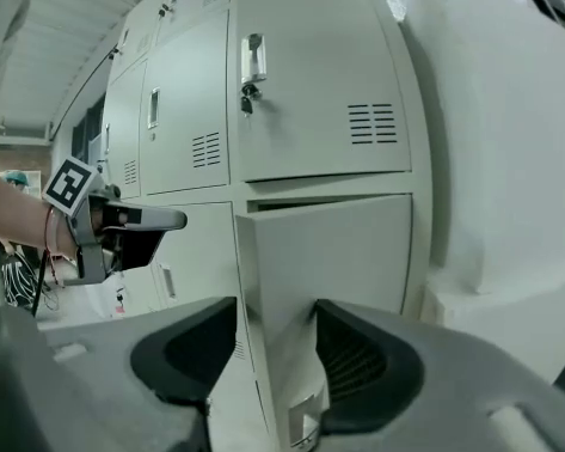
### Please tell me the depth of pixel <318, 195> as seen from the camera. (Unit: millimetres) Number only.
266

### Please tell me the depth of pixel <404, 74> as seen from the camera. (Unit: millimetres) Number only.
187

### Please tell me the depth of pixel <281, 73> as seen from the camera. (Unit: millimetres) Number only.
231

### Please tell me the depth of pixel <428, 268> as seen from the camera. (Unit: millimetres) Number only.
236

### Please tell me the depth of pixel <192, 324> as seen from the camera. (Unit: millimetres) Number only.
70

### Please tell me the depth of pixel <154, 144> as seen from the camera. (Unit: millimetres) Number only.
352

### Along the viewing direction, how far away is pixel <153, 110> in millimetres? Number only.
338

